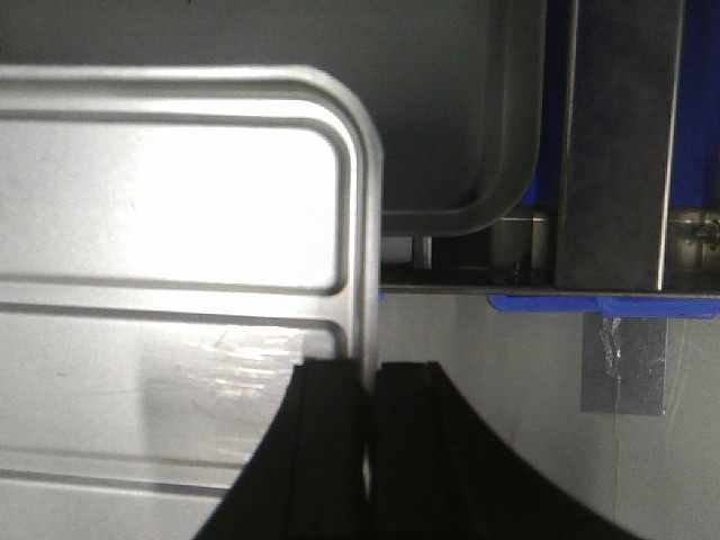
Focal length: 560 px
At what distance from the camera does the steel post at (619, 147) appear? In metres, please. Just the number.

0.225

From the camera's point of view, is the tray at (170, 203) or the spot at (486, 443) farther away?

tray at (170, 203)

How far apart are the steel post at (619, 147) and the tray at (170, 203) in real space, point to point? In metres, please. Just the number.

0.179

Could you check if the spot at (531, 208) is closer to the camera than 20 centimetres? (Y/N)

N

